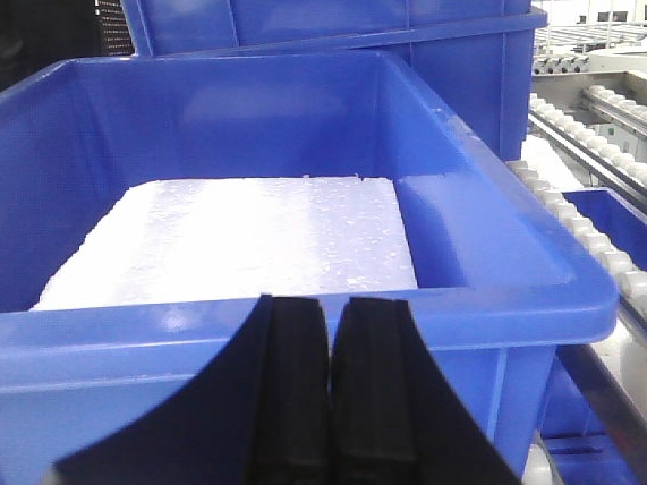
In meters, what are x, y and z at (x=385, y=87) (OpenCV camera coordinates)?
(0.063, -0.157, 0.563)

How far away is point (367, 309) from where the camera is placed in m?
0.108

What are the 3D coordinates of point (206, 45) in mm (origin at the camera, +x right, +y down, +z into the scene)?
(-127, -214, 599)

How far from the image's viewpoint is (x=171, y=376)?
17.7 cm

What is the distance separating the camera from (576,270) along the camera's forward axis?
0.204 metres

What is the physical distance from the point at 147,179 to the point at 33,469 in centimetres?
45.6

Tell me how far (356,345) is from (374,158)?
21.60 inches

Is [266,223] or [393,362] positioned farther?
[266,223]

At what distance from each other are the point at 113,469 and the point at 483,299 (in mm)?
146

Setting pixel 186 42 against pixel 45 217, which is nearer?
pixel 45 217

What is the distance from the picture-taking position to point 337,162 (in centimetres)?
64.0

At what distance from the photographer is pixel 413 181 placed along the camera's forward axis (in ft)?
1.479

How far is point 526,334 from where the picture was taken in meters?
0.186

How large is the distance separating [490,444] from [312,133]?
1.851ft

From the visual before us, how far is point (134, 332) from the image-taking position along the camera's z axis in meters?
0.176

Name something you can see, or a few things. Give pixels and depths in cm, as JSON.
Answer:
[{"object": "grainy white foam slab", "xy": [244, 241], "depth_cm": 42.1}]

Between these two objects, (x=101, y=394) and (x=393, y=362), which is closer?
(x=393, y=362)

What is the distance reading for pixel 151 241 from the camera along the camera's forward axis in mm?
429
